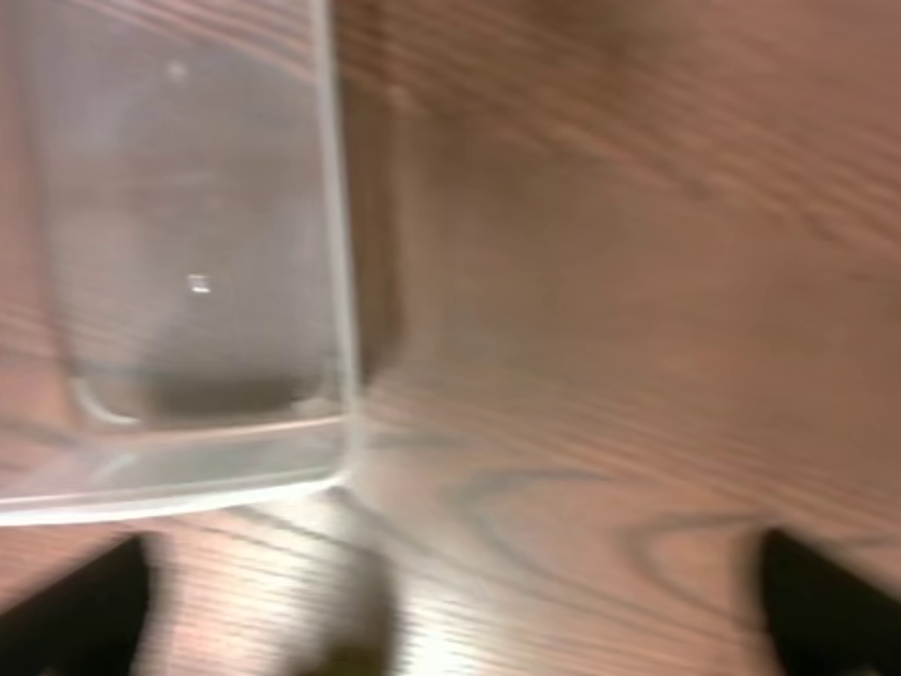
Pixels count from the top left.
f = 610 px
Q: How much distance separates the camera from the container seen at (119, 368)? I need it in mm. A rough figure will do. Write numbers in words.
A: three hundred forty-seven millimetres
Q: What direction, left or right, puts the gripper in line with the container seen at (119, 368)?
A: left
